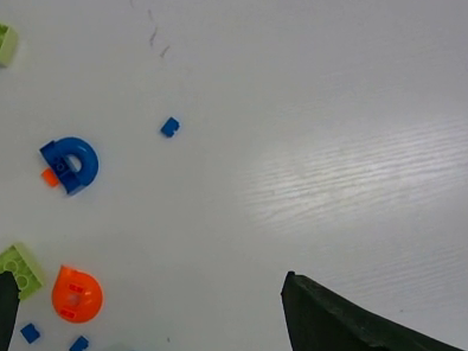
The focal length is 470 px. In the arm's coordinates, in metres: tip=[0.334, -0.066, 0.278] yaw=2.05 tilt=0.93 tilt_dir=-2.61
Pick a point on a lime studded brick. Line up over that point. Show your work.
Lime studded brick: at (15, 260)
Spot straight below the gripper: (184, 261)
Offset right in the picture ≈ -0.149 m
Offset up in the picture ≈ 0.003 m
Picture right, in the arm's axes = (cos(yaw), sin(yaw)) = (cos(2.05), sin(2.05)) = (-0.461, 0.887)
Picture up, in the arm's axes = (-sin(yaw), cos(yaw)) = (-0.887, -0.461)
Move = offset right × picture right + offset up × picture up = -0.149 × (-0.461, 0.887) + 0.003 × (-0.887, -0.461) = (0.066, -0.134) m
Goal = tip + move = (0.334, -0.066) + (0.066, -0.134) = (0.400, -0.200) m
Distance to move = √(0.066² + (-0.134)²) = 0.149 m
Lined up before moving (within 0.02 m)? 0.149 ≥ 0.02, so no
